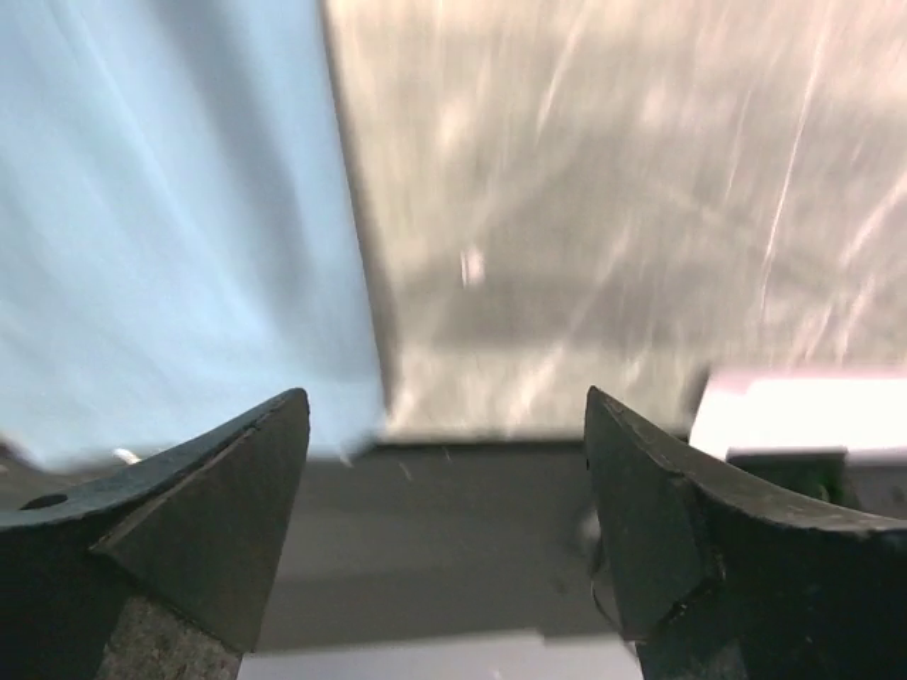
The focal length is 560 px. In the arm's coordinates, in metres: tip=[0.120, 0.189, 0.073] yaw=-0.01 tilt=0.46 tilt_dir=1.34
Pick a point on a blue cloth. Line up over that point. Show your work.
Blue cloth: at (184, 282)
Spot straight below the gripper: (434, 316)
Gap right in the image ≈ -0.084 m
Gap up in the image ≈ 0.018 m
Image right, in the arm's axes = (cos(yaw), sin(yaw)) = (cos(-0.01), sin(-0.01)) = (1.000, -0.010)
Image up, in the arm's axes = (-sin(yaw), cos(yaw)) = (0.010, 1.000)
Move = gap right × image right + gap up × image up = -0.084 × (1.000, -0.010) + 0.018 × (0.010, 1.000) = (-0.084, 0.019) m
New position = tip + move = (0.120, 0.189) + (-0.084, 0.019) = (0.036, 0.208) m
Length of the move = √((-0.084)² + 0.019²) = 0.086 m
Lined up to begin with (within 0.02 m)? 0.086 ≥ 0.02, so no
